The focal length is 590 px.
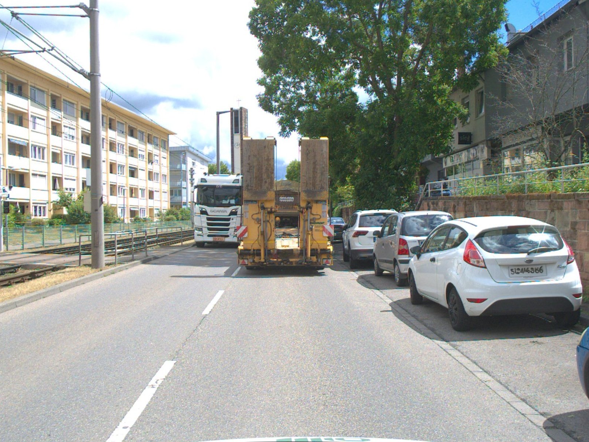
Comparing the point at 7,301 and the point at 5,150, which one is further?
the point at 5,150

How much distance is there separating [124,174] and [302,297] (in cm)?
7131

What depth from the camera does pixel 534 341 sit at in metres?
7.16

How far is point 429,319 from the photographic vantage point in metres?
9.07

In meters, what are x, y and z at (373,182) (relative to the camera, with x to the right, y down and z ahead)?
(3.44, -1.61, 26.03)

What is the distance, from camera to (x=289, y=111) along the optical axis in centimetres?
3101

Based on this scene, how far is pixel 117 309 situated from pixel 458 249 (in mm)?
5587

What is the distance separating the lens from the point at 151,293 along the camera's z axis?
12.1 metres

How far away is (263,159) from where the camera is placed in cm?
1524

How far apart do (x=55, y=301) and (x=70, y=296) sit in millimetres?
697

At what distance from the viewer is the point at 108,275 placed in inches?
592

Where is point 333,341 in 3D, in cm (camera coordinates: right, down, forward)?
(50, 146, 754)

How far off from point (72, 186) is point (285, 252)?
5386 centimetres

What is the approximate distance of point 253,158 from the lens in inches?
598

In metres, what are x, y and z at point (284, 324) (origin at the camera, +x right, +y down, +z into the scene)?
(-0.15, 1.42, 8.56)

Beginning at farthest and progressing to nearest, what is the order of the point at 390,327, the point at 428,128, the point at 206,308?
the point at 428,128, the point at 206,308, the point at 390,327

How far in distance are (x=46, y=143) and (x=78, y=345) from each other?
5640 centimetres

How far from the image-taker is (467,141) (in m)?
29.1

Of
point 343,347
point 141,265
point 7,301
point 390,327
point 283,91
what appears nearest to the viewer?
point 343,347

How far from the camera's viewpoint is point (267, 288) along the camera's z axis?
12.9 meters

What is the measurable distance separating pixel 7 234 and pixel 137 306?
1058 inches

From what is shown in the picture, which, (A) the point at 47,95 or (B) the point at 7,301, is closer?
(B) the point at 7,301

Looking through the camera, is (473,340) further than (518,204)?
No
